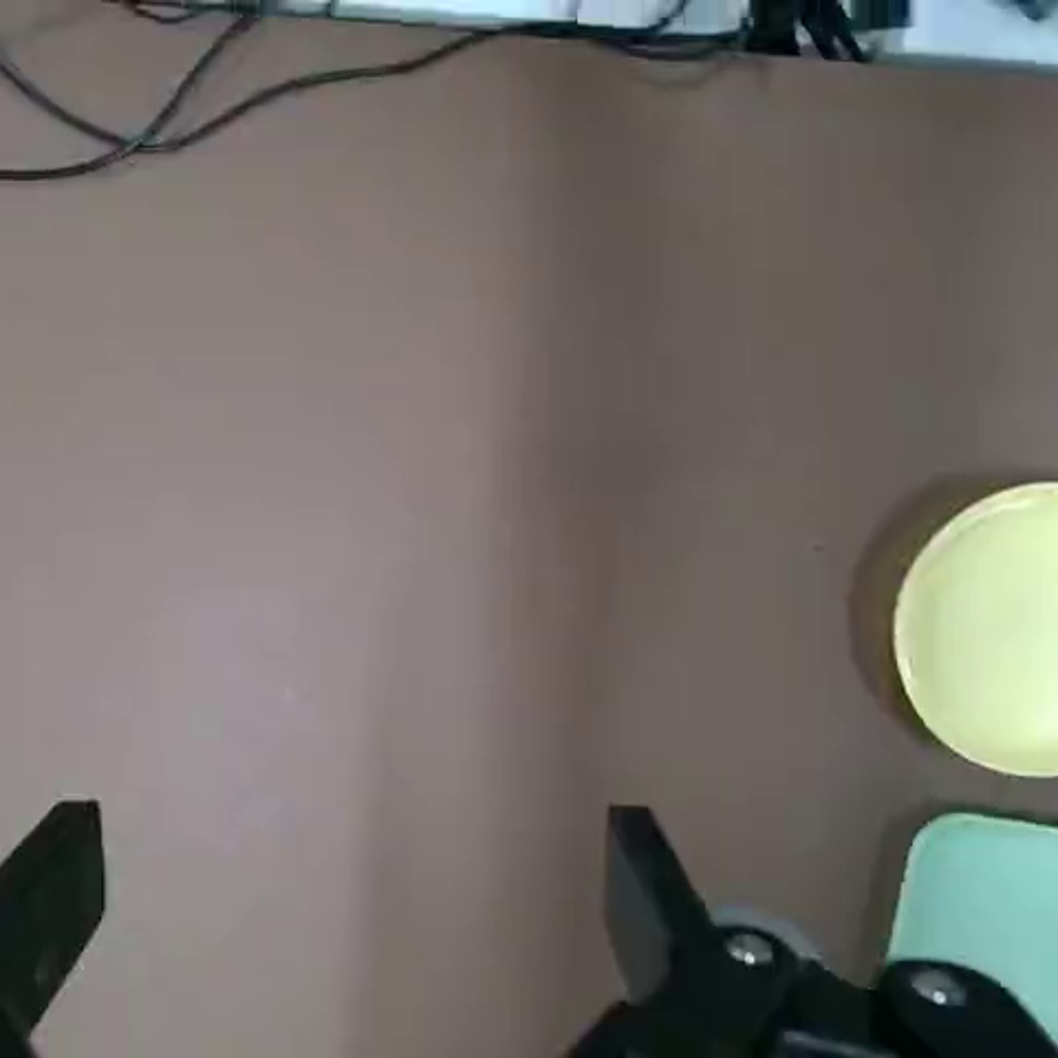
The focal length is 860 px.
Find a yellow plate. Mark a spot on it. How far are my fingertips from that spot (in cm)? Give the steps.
Where the fingertips would meet: pixel (359, 818), depth: about 15.6 cm
Yellow plate: pixel (1001, 605), depth: about 54.2 cm
Ahead = object depth - fingertip depth = 54.2 - 15.6 = 38.6 cm
Right of the fingertips: about 39.0 cm
Down from the fingertips: about -1.0 cm
Distance = sqrt(ahead^2 + right^2 + down^2) = sqrt(38.6^2 + 39.0^2 + (-1.0)^2) = 54.9 cm
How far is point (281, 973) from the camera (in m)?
0.578
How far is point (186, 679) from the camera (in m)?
0.564
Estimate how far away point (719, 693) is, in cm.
55.5
